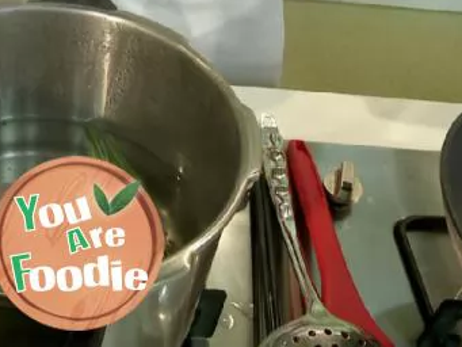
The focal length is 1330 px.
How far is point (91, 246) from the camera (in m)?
0.765
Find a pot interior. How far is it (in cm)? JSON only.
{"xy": [34, 118], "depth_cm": 96.7}
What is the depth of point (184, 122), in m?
0.904
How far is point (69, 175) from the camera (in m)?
0.793
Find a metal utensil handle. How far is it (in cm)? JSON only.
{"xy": [286, 206], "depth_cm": 90.0}
